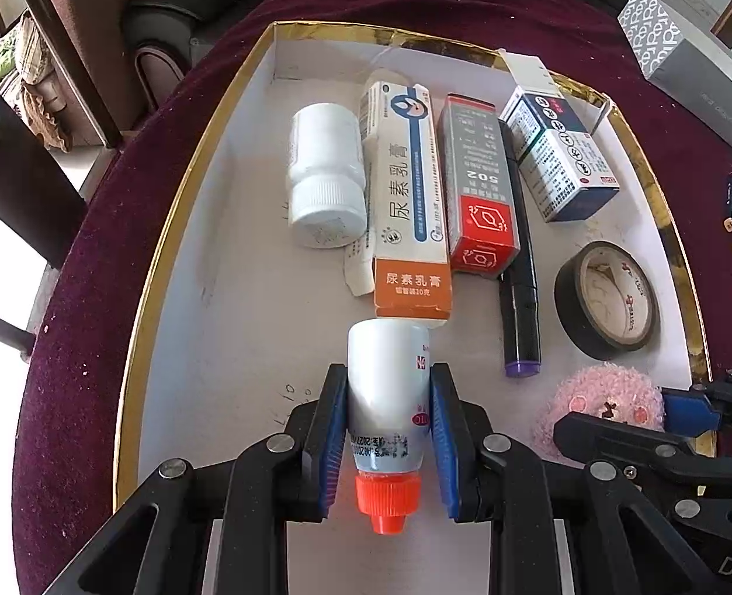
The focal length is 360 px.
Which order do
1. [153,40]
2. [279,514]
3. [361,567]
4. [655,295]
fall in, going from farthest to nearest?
[153,40] → [655,295] → [361,567] → [279,514]

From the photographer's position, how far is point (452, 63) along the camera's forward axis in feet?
0.566

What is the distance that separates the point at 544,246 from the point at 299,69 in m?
0.170

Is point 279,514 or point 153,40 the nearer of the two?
point 279,514

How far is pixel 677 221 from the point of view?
19.4 centimetres

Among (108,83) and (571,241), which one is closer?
(571,241)

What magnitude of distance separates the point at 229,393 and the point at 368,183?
9.8cm

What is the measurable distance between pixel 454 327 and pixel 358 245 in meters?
0.050

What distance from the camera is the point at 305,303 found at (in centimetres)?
13.6

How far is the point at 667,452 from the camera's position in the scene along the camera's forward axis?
0.070 metres

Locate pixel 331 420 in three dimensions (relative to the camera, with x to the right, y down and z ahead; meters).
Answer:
(-0.009, 0.032, 0.090)

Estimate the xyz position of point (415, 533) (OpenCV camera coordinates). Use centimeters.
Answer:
(1.7, 8.7, 10.9)

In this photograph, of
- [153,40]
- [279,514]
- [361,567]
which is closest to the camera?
[279,514]

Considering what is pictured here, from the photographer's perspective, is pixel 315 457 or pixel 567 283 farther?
pixel 567 283

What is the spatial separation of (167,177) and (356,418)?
0.139 meters

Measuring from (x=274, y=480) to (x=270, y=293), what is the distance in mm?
80

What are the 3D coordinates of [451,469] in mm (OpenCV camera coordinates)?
(19, 40, 74)

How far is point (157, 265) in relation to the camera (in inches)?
3.76

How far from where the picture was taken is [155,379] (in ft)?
0.312

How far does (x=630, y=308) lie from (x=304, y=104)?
20.9cm

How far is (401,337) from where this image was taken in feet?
0.350

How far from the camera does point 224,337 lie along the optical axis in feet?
0.415

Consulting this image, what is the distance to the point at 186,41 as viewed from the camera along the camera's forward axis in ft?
2.460
